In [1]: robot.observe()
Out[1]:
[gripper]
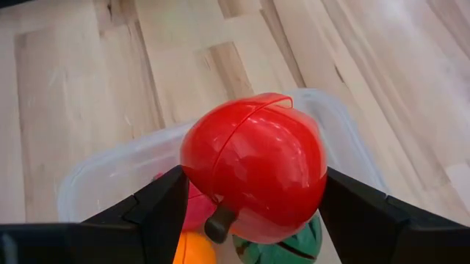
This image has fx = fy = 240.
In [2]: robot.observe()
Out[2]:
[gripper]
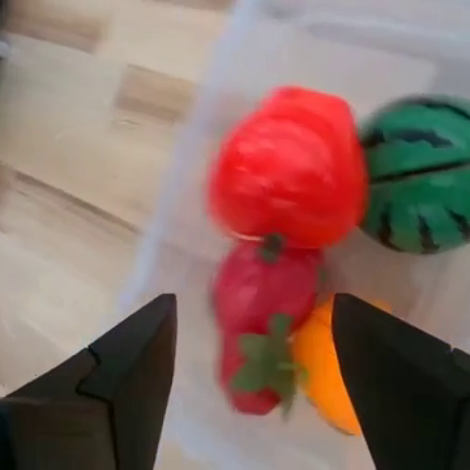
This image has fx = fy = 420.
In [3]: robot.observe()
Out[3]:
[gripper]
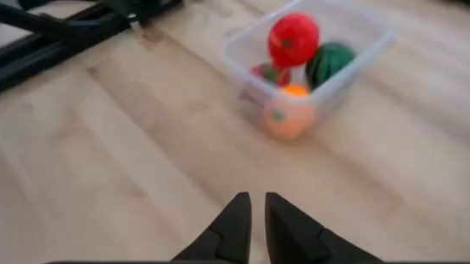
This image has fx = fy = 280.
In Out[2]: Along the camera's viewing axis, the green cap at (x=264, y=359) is 15.7 centimetres out.
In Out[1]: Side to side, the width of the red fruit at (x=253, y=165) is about 4.6 centimetres.
